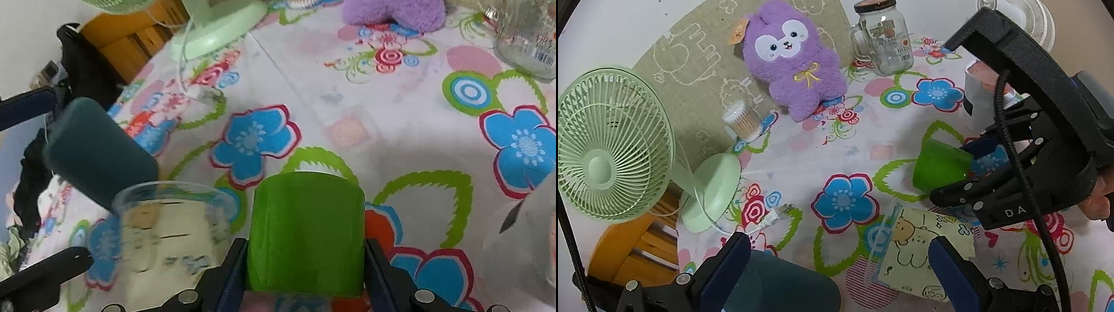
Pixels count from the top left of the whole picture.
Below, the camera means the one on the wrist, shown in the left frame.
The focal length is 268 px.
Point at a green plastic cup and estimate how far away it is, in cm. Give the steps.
Location: (306, 234)
Endpoints: (303, 295), (309, 171)
Size in the image = √((309 − 303)² + (295 − 171)²) = 124 px
Real size ≈ 4.7 cm
Distance = focal length × real size / size in the image = 268 × 4.7 / 124 = 10.2 cm
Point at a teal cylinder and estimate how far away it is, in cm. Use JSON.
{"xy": [99, 155], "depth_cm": 14.3}
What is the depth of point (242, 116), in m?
0.229
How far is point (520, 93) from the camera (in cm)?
16.8
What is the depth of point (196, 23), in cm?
33.1
